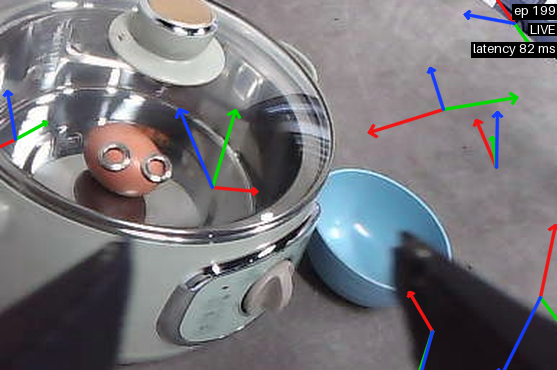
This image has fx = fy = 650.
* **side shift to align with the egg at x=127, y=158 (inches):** left by 3.5
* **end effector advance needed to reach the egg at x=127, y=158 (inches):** 11.0
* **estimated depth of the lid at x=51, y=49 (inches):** 17.6
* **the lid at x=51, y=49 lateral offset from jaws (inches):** left by 5.7
